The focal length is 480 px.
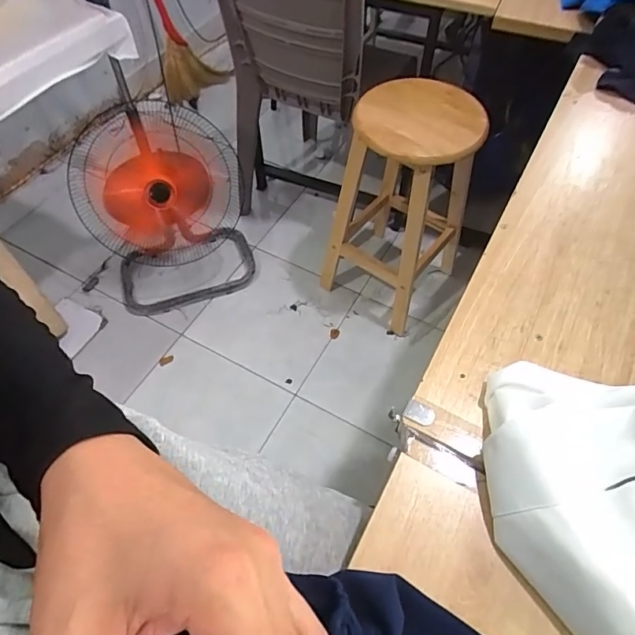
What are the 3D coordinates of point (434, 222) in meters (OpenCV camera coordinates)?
(0.364, -0.295, 1.481)

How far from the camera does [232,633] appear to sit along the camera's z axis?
0.545 ft

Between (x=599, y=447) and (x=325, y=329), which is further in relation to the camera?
(x=325, y=329)

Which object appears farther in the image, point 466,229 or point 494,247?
point 466,229

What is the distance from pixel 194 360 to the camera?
1.435 metres

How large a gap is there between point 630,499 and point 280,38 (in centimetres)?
127.5

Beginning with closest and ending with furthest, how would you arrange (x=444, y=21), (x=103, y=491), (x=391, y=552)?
1. (x=103, y=491)
2. (x=391, y=552)
3. (x=444, y=21)

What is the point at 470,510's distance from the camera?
1.371ft

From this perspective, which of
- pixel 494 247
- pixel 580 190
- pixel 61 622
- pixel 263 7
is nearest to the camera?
pixel 61 622

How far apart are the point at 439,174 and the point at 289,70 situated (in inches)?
28.00

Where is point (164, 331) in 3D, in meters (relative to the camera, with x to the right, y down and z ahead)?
(-0.489, 0.044, 1.518)

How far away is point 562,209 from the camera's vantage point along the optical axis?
2.060ft

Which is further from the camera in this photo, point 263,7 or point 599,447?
point 263,7

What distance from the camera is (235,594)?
172 mm

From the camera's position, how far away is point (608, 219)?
2.025 ft

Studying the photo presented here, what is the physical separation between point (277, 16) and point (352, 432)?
1098 millimetres

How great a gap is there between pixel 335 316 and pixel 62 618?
1360mm

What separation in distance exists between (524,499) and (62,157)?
221.5 cm

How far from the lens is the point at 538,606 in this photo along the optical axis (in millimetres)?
375

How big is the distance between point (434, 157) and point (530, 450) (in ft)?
2.459

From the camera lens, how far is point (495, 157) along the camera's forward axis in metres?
1.532

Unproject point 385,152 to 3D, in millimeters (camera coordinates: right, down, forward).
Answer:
(147, -356, 1028)

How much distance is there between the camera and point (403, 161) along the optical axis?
3.374ft
